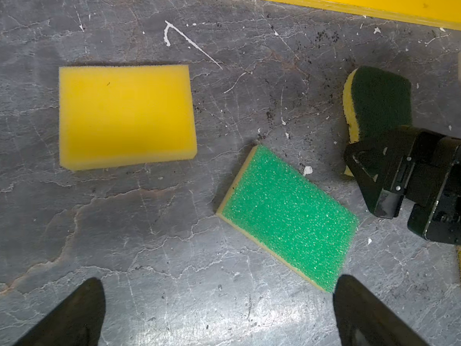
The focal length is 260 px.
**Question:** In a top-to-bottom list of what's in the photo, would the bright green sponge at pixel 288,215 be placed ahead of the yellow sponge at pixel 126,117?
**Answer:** no

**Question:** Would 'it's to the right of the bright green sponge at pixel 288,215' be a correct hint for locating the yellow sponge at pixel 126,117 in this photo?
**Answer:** no

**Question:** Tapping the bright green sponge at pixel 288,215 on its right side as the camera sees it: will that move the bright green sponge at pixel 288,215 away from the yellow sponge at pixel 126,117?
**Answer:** no

